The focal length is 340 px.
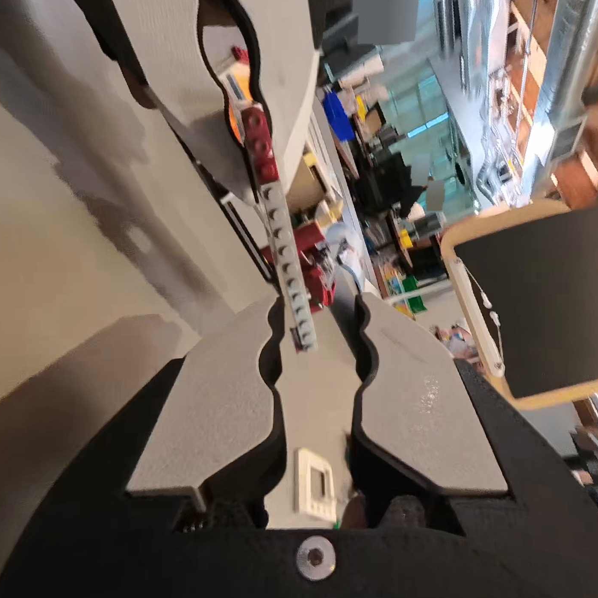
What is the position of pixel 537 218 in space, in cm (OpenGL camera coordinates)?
(43.4, 14.2, -60.0)

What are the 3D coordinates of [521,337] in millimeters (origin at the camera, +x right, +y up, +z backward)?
(371, -66, -539)

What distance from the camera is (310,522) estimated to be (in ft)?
0.69

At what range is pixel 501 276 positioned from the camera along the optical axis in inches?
22.78

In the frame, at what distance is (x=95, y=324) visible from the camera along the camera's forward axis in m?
0.14

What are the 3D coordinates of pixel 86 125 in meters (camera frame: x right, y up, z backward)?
(-0.100, 0.082, -0.179)

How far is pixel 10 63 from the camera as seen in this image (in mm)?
155

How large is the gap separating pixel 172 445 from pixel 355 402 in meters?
0.04

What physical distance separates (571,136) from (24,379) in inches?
201.74

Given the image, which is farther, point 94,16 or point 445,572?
point 94,16

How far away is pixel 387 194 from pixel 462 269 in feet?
12.69

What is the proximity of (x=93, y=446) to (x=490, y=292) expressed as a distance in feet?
2.06

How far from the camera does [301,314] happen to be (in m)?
0.16

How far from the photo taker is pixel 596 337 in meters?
0.52

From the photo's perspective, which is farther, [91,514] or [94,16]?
[94,16]

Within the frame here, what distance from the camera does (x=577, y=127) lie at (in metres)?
3.62

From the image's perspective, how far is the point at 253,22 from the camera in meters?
0.13

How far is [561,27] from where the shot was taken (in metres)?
2.98

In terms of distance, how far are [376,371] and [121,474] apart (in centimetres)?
6.0

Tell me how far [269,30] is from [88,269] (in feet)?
0.37
